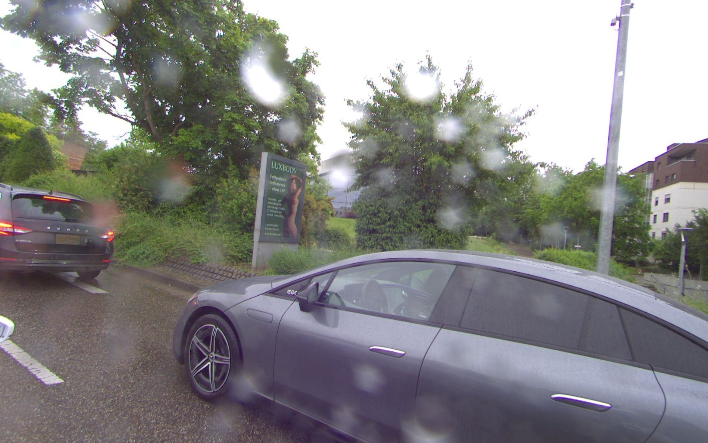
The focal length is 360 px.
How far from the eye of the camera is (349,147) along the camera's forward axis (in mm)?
8362

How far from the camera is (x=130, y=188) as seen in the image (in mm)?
11343

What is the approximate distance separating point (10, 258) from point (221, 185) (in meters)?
5.85

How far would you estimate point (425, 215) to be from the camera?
767 centimetres

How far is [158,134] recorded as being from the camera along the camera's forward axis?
11870mm

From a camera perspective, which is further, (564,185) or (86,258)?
(564,185)

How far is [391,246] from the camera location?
734cm

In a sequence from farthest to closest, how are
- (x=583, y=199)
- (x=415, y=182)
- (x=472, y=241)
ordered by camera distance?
(x=583, y=199) > (x=472, y=241) > (x=415, y=182)

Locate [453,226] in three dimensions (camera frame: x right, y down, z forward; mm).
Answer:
(2045, -89, 7607)

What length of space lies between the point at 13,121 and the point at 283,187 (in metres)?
44.6

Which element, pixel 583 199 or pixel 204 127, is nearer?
pixel 204 127

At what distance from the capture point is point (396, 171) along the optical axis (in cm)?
781

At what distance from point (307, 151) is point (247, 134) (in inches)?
180

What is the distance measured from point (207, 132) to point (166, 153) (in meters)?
1.30

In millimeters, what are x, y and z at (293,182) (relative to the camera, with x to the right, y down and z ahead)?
(-1520, -1148, 8915)

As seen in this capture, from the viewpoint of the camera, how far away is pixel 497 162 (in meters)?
6.80

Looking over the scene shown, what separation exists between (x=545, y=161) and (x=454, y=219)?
205 cm

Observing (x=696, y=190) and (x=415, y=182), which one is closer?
(x=415, y=182)

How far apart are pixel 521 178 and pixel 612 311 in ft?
20.7

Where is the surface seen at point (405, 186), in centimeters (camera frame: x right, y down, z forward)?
(102, -89, 740)

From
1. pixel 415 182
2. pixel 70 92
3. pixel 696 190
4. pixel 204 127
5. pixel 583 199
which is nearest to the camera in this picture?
pixel 415 182

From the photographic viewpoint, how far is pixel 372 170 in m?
7.97

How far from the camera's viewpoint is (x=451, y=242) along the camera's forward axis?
758 centimetres
